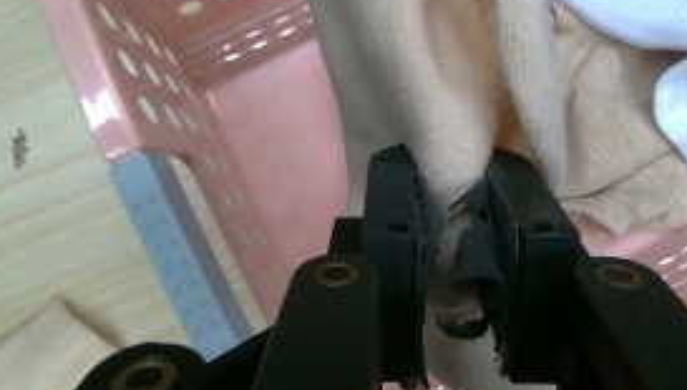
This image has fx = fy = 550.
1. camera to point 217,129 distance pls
About 22.2 centimetres
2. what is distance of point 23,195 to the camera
About 23.3 centimetres
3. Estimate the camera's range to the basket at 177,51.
About 21.7 centimetres
